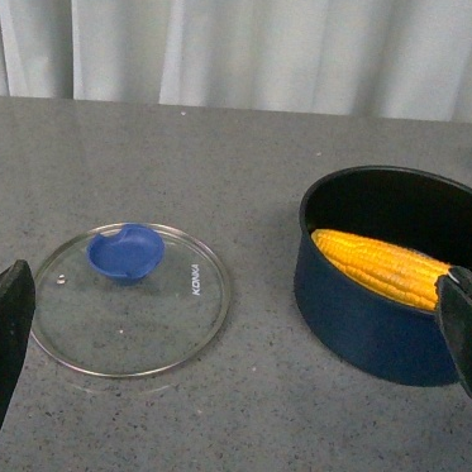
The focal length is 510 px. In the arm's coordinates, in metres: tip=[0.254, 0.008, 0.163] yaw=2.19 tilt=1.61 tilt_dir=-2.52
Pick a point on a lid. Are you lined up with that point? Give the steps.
Lid: pixel (105, 325)
Going straight down, the gripper lands: below the picture
Gap right in the picture: about -0.064 m
Gap up in the picture: about 0.212 m
Picture right, in the arm's axes = (cos(yaw), sin(yaw)) = (cos(2.19), sin(2.19)) = (-0.580, 0.814)
Picture up, in the arm's axes = (-sin(yaw), cos(yaw)) = (-0.814, -0.580)
Move = gap right * picture right + gap up * picture up = -0.064 * (-0.580, 0.814) + 0.212 * (-0.814, -0.580) = (-0.135, -0.175) m
Target = tip + move = (0.254, 0.008) + (-0.135, -0.175) = (0.119, -0.167) m
Distance to move = sqrt((-0.135)^2 + (-0.175)^2) = 0.221 m
Lined up (within 0.02 m)? 0.221 >= 0.02, so no
